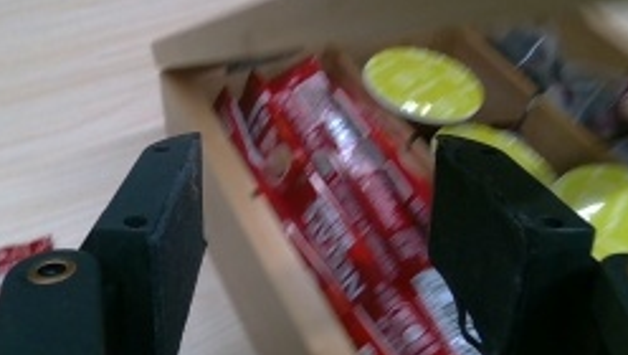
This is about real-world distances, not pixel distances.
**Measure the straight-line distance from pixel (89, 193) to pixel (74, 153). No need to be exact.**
Around 3 cm

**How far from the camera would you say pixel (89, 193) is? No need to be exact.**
Around 28 cm

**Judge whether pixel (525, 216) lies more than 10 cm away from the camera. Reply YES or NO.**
NO

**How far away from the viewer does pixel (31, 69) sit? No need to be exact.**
Around 33 cm

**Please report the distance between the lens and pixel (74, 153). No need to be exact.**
Around 29 cm

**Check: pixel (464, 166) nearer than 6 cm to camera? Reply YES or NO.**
NO

